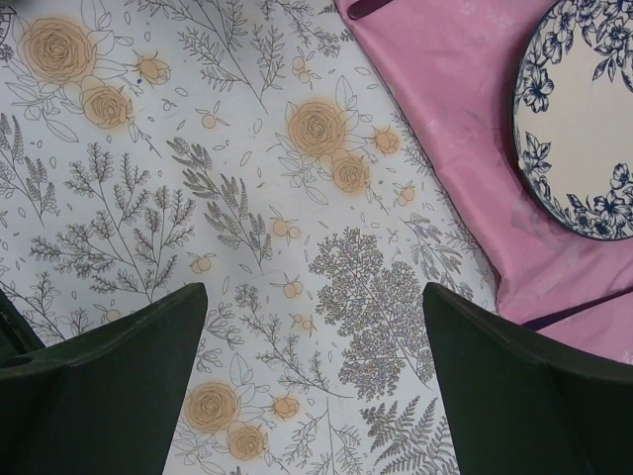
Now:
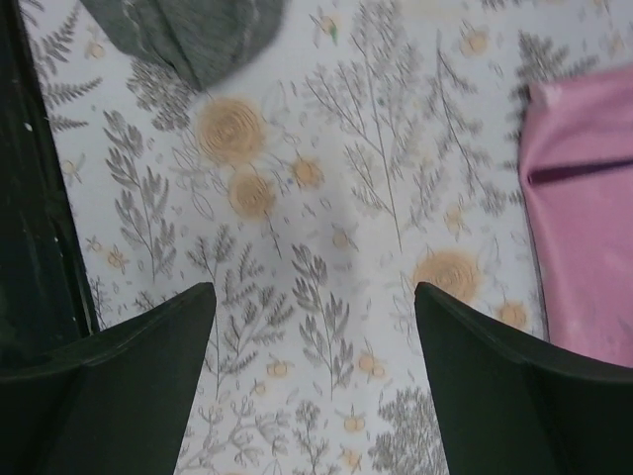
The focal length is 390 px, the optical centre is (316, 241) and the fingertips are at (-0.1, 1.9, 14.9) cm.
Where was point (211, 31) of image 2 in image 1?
out of view
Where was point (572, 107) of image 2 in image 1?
out of view
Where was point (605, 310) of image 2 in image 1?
[453, 105]
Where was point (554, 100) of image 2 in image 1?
out of view
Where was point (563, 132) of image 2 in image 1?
out of view
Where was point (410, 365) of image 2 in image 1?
[320, 216]
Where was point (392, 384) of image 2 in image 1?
[310, 239]
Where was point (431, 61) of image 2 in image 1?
out of view
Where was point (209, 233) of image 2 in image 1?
[80, 155]
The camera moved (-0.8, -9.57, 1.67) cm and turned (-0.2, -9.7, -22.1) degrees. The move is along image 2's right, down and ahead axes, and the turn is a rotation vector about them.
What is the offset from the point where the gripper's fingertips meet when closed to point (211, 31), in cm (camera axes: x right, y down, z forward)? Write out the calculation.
Same point in image 1: out of view, so can't triangulate
Depth by eye ≈ 23.1 cm
Right of the camera ≈ -6.3 cm
Down from the camera ≈ -12.6 cm
From the fingertips = (right, down, depth) - fingertips = (-6.3, -12.6, 23.1) - (-0.1, 1.9, 14.9) = (-6.2, -14.5, 8.2) cm
Between the fingers? no
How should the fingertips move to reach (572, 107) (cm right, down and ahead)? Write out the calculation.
Same point in image 1: out of view, so can't triangulate
Depth by eye ≈ 23.0 cm
Right of the camera ≈ 15.3 cm
Down from the camera ≈ -8.0 cm
From the fingertips = (right, down, depth) - fingertips = (15.3, -8.0, 23.0) - (-0.1, 1.9, 14.9) = (15.4, -9.9, 8.1) cm
Between the fingers? no
